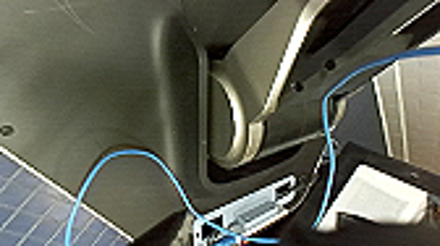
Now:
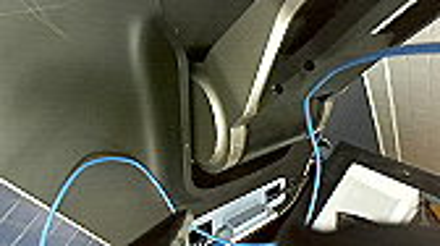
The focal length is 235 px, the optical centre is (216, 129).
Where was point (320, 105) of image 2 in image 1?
[333, 105]
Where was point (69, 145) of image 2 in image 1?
[92, 137]
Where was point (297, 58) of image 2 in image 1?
[318, 58]
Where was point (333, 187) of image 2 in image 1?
[341, 186]
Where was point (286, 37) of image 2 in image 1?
[307, 38]
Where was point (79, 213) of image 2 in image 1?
[101, 202]
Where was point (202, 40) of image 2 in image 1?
[219, 38]
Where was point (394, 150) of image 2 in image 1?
[401, 153]
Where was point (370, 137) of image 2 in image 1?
[378, 139]
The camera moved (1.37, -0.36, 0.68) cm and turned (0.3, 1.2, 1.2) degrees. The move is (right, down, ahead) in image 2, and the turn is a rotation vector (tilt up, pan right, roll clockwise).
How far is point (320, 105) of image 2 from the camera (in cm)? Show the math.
Match in image 1: (333, 105)
Lens distortion: small
Corrected for the turn = (333, 105) rotated by (-0.3, -1.2, -1.2) degrees = (326, 104)
Disparity in x = 326 − 320 = 6 px, too small to triangulate
Estimated depth ≈ 29.9 cm
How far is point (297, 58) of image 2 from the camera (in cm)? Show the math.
Match in image 1: (318, 58)
Lens distortion: small
Corrected for the turn = (318, 58) rotated by (-0.3, -1.2, -1.2) degrees = (311, 58)
Disparity in x = 311 − 297 = 14 px
Pixels from centre = 311 − 216 = 95 px
Depth = (focal length × move right − pixels from centre × move ahead) ÷ disparity = (235 × 1.37 − 95 × 0.68) ÷ 14 = (321.95 − 64.6) ÷ 14 = 257.35 ÷ 14 = 18.4 cm
